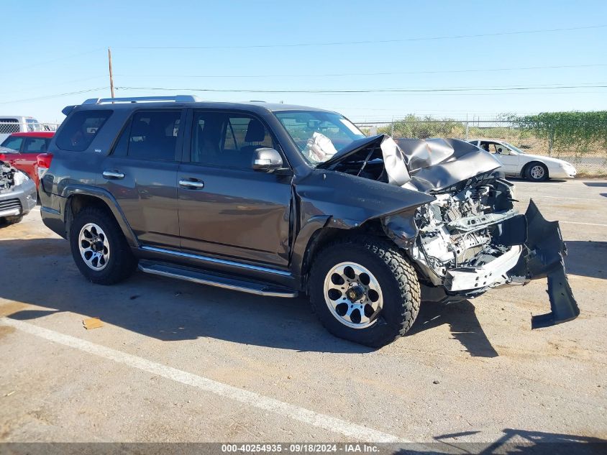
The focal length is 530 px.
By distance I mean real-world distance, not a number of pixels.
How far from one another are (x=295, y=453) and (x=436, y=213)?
2.33 m

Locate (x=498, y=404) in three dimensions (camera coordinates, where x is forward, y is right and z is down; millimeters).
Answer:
(3417, 1267, 1148)

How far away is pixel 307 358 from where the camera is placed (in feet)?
13.6

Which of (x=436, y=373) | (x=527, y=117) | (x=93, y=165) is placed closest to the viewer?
(x=436, y=373)

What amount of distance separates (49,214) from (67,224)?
1.02 ft

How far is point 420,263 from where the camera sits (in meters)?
4.04

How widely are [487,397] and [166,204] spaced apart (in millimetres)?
3384

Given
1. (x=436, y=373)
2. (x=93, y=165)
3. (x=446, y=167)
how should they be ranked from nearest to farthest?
(x=436, y=373) → (x=446, y=167) → (x=93, y=165)

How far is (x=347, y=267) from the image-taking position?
4258mm

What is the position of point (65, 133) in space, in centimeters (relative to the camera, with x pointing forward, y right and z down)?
(621, -281, -111)

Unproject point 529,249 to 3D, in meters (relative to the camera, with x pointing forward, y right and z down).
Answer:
(4.92, 2.11, 0.20)

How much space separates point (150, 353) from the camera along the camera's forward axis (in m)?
4.27

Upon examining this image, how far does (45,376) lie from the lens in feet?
12.8

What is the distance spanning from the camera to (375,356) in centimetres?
415

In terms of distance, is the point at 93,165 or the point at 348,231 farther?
the point at 93,165

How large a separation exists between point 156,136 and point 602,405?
4.51 metres

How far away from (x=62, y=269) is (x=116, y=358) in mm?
3009

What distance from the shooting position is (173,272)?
206 inches

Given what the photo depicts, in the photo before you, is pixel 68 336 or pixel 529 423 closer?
pixel 529 423

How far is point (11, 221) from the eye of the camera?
9.96 meters

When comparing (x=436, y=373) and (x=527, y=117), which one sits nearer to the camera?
(x=436, y=373)

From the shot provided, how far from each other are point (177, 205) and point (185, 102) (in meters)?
1.06

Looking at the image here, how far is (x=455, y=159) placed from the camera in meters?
4.85
